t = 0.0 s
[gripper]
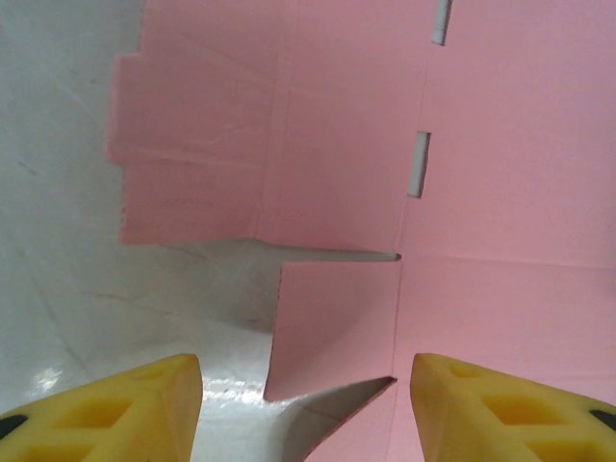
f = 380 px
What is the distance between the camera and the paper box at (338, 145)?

About 4.3 in.

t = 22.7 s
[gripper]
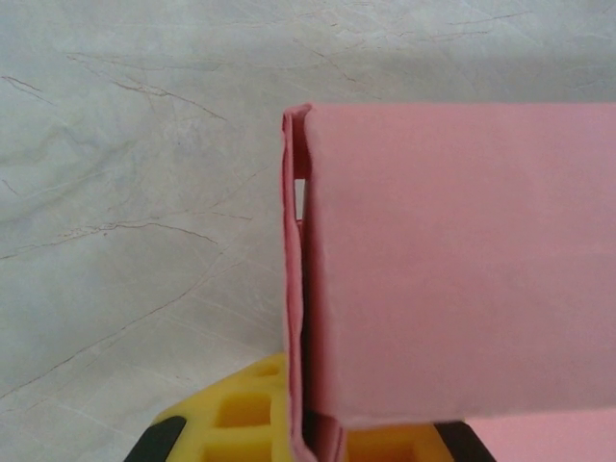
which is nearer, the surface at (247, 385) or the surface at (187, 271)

The surface at (247, 385).

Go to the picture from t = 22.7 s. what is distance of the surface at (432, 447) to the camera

About 2.1 in.

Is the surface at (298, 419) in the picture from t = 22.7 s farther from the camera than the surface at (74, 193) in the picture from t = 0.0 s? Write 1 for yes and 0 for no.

0

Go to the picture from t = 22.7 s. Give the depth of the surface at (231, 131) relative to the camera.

About 6.6 in.

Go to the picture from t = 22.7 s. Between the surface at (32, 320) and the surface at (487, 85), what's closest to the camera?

The surface at (32, 320).

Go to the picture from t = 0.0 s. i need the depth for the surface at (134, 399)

About 2.7 in.

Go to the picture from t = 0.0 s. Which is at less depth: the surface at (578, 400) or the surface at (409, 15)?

The surface at (578, 400).

